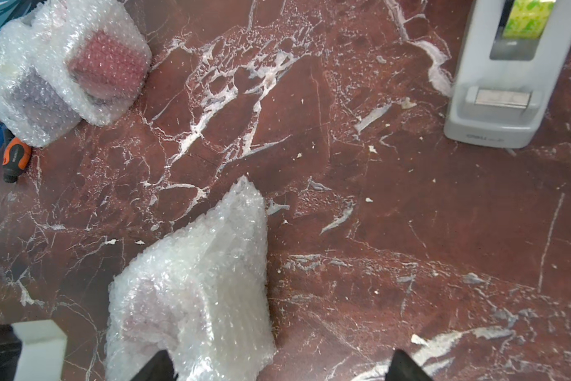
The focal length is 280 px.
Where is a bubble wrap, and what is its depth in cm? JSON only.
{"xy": [189, 306], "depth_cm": 19.0}
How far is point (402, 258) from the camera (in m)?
0.213
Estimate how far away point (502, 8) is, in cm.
17.2
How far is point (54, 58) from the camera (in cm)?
29.5
